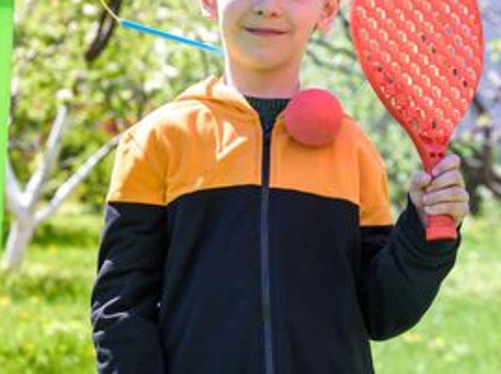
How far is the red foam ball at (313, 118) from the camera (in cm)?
196.3
